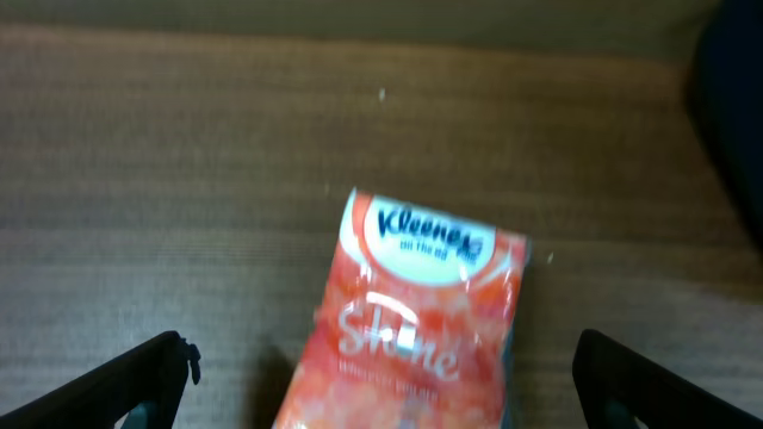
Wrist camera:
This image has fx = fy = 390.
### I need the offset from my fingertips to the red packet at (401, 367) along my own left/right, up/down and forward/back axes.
0.2 inches right, 0.1 inches down and 0.1 inches back

